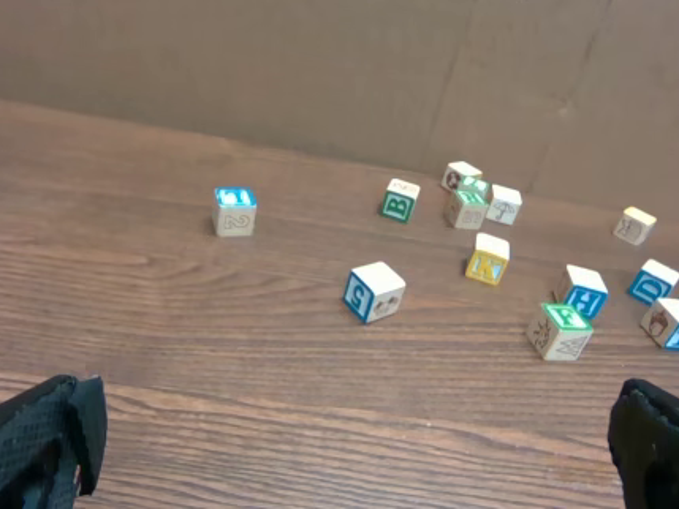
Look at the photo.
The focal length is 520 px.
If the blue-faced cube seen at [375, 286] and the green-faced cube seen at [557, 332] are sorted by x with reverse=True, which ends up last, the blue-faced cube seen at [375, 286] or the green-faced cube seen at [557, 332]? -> the blue-faced cube
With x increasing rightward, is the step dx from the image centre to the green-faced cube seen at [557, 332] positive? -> yes
